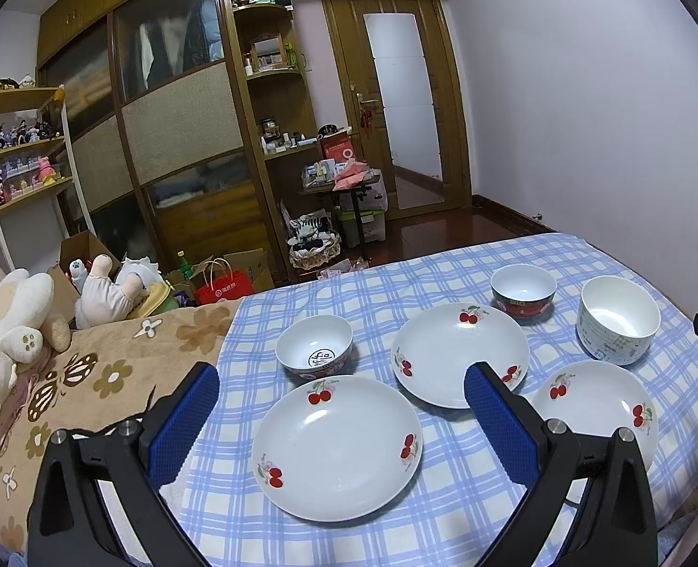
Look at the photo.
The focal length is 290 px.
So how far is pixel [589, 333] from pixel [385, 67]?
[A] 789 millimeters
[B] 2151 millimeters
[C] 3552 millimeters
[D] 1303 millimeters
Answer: B
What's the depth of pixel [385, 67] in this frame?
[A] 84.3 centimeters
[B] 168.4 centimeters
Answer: B
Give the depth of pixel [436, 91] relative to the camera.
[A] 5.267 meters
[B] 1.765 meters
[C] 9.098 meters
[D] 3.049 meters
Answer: B
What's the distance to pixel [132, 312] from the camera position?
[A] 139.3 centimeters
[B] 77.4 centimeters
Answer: B
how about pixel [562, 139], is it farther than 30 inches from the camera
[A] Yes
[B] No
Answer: A
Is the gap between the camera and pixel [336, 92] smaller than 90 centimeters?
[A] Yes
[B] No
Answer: B
